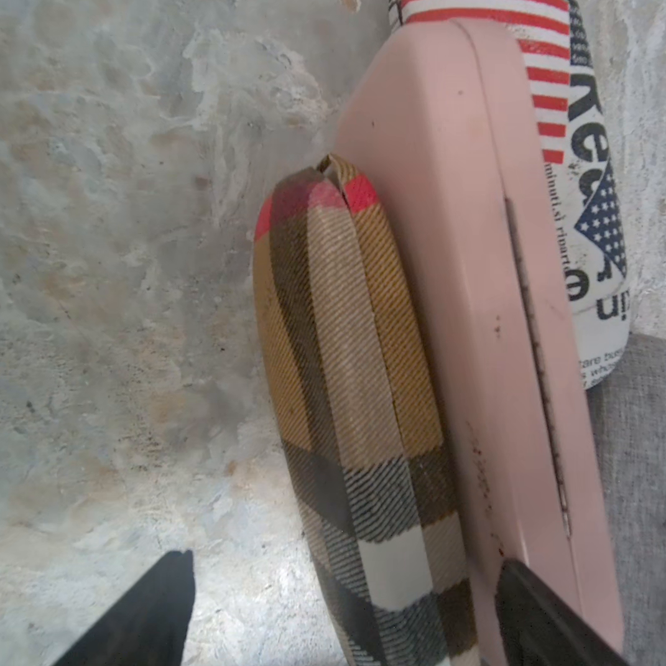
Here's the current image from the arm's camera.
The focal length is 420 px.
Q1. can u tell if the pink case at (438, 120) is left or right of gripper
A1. From the hand's current position, the pink case at (438, 120) is to the right.

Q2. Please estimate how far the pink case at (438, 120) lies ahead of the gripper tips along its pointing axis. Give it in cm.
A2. Ignoring sideways offset, the pink case at (438, 120) is ahead of the fingertips along the gripper's pointing direction by 4.0cm.

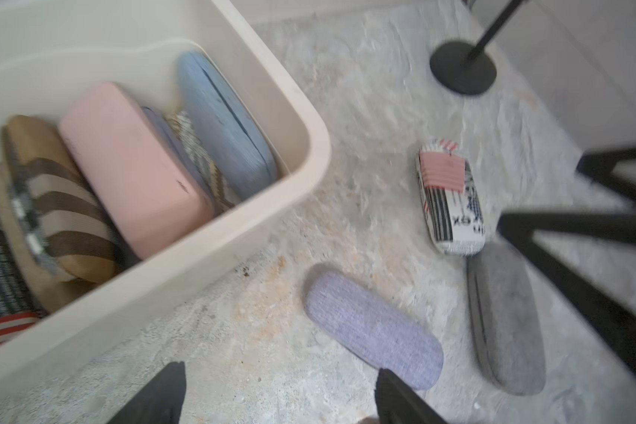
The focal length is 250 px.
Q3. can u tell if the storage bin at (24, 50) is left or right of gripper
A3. From the hand's current position, the storage bin is to the left.

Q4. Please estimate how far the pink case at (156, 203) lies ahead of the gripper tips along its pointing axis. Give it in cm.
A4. Ignoring sideways offset, the pink case at (156, 203) is ahead of the fingertips along the gripper's pointing direction by 13.7cm.

